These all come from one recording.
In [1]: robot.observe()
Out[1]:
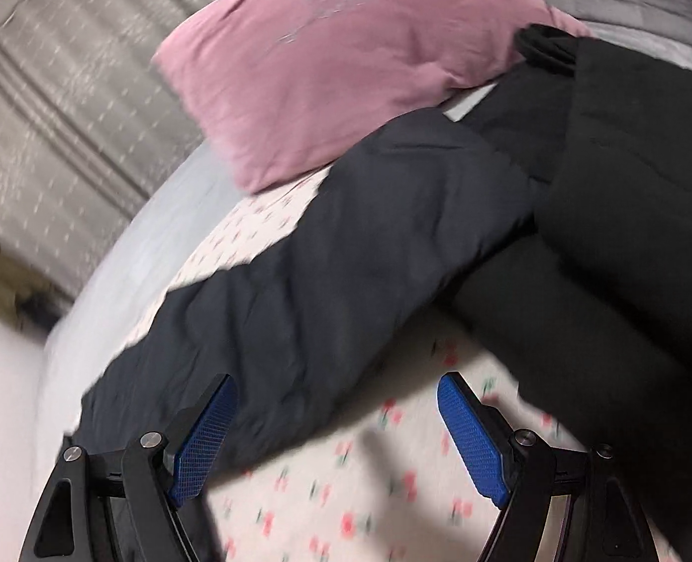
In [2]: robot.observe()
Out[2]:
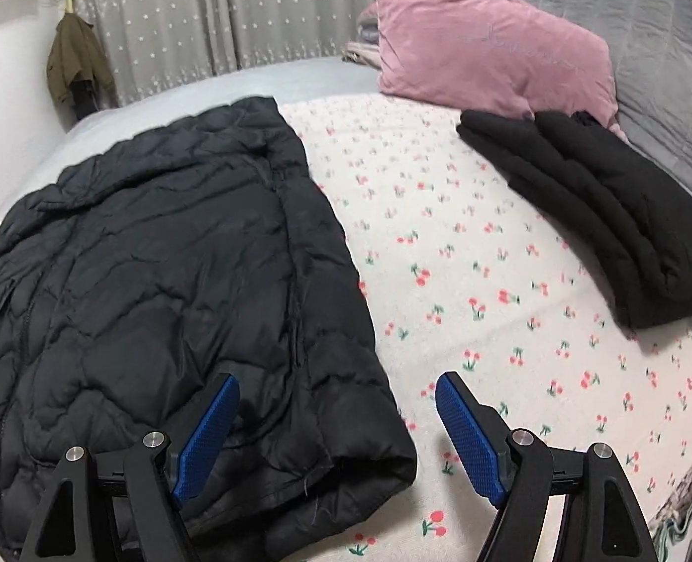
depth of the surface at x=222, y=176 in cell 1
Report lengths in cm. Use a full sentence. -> From where the picture was taken, the surface at x=222, y=176 in cell 1 is about 57.6 centimetres away.
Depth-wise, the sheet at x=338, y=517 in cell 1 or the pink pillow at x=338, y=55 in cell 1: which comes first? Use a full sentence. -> From the camera's viewpoint, the closer of the sheet at x=338, y=517 in cell 1 and the pink pillow at x=338, y=55 in cell 1 is the sheet.
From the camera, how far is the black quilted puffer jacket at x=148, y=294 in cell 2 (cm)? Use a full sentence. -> The estimated depth of the black quilted puffer jacket at x=148, y=294 in cell 2 from the camera is 17.6 centimetres.
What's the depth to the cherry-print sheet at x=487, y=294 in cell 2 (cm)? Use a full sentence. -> The cherry-print sheet at x=487, y=294 in cell 2 lies at roughly 21.2 centimetres from the camera.
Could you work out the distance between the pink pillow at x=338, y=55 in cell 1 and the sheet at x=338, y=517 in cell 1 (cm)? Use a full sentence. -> The segment joining the pink pillow at x=338, y=55 in cell 1 and the sheet at x=338, y=517 in cell 1 has a length of 40.8 centimetres.
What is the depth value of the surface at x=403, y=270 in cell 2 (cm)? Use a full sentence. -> From where the picture was taken, the surface at x=403, y=270 in cell 2 is about 23.4 centimetres away.
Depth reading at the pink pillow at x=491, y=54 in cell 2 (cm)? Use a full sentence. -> From where the picture was taken, the pink pillow at x=491, y=54 in cell 2 is about 44.7 centimetres away.
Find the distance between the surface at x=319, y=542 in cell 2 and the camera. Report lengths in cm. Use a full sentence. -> The surface at x=319, y=542 in cell 2 appears at a camera distance of 10.6 centimetres.
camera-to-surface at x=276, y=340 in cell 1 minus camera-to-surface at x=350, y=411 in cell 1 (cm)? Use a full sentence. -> The range offset of the surface at x=276, y=340 in cell 1 beyond the surface at x=350, y=411 in cell 1 is 3.6 centimetres.
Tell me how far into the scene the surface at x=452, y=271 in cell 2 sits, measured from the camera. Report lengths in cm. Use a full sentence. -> Seen from the camera, the surface at x=452, y=271 in cell 2 lies at a depth of 23.1 centimetres.
